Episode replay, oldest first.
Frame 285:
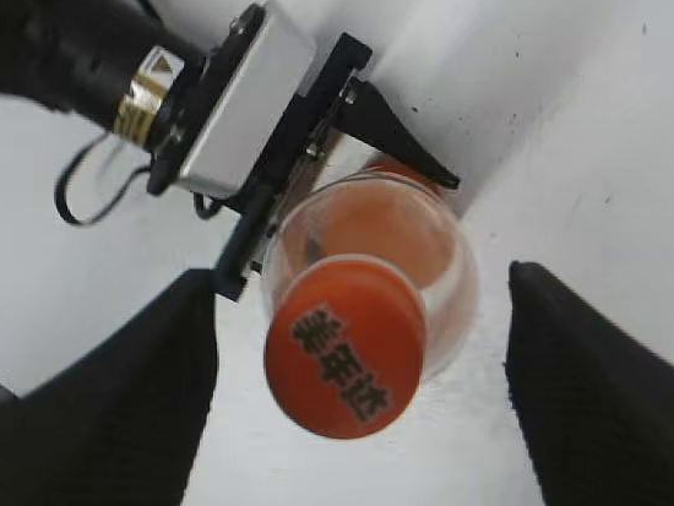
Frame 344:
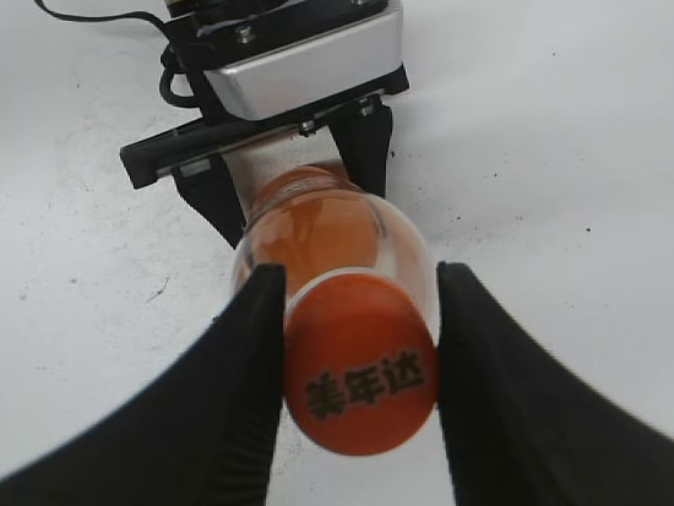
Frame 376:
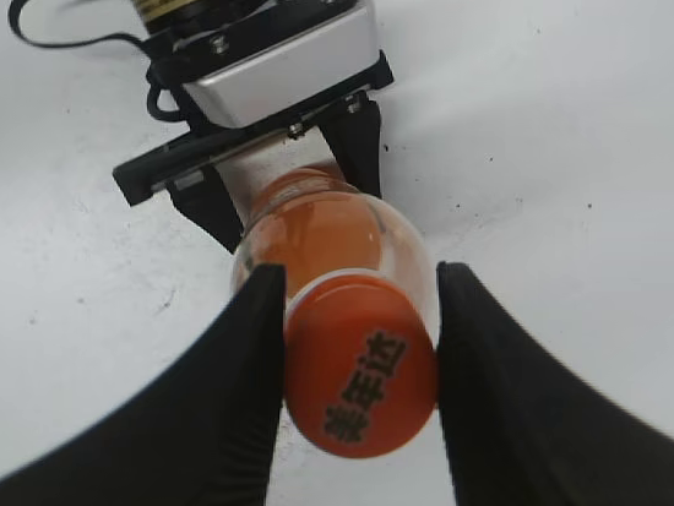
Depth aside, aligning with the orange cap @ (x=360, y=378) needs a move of 0.1 cm to the left and 0.2 cm down.
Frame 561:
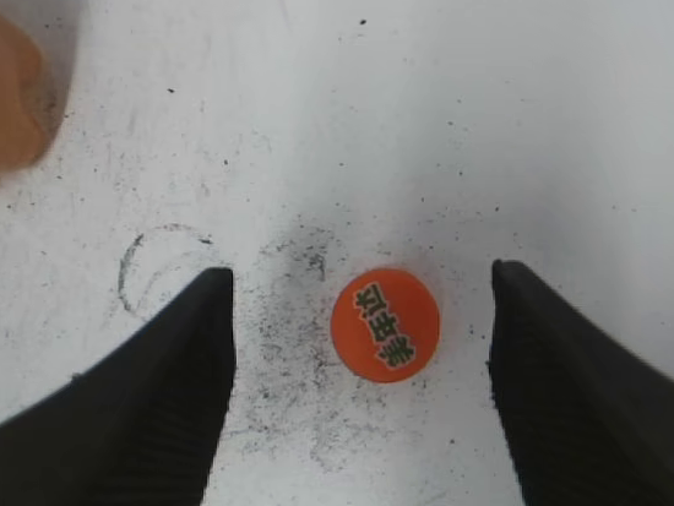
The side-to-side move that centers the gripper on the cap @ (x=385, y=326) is 0.6 cm to the right.
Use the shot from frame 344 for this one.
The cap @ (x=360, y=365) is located 1.4 cm from the end effector's fingertips.
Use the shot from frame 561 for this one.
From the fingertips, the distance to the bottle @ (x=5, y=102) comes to 10.9 cm.
